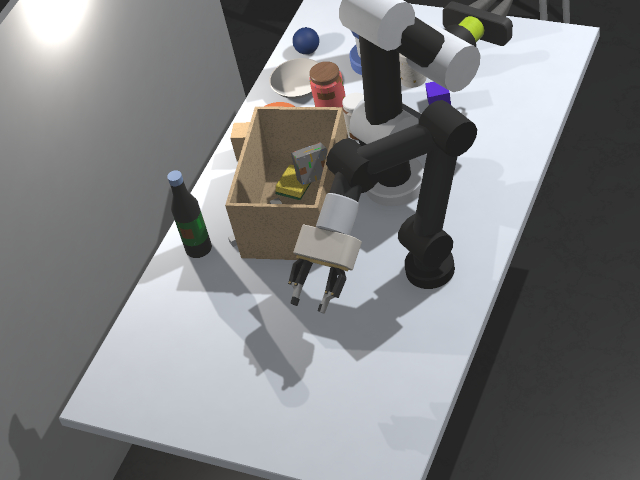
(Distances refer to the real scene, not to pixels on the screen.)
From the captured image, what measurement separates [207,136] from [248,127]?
27.10 inches

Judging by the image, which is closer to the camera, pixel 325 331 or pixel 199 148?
pixel 325 331

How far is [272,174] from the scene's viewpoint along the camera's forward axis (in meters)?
3.332

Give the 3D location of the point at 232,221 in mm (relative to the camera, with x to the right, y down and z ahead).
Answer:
(-186, -39, 3090)

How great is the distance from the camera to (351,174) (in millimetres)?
2879

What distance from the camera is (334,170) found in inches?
115.08

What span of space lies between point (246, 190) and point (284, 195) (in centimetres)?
10.3

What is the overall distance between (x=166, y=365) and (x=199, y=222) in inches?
12.84

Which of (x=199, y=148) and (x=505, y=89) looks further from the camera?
(x=199, y=148)

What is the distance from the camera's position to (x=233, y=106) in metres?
4.130

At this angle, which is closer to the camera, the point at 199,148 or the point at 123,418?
the point at 123,418

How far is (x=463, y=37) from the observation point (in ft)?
9.845

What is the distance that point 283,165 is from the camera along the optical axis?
3.346m

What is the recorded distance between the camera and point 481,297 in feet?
9.841

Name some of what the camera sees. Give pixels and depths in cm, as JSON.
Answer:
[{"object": "jar", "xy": [327, 85], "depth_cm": 332.9}, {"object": "sponge", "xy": [290, 185], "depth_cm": 323.3}]

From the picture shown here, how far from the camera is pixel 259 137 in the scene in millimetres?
3260

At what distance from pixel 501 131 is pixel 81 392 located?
1108 mm

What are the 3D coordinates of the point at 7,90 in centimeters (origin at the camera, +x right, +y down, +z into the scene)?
(-66.3, -31.7, 308.9)
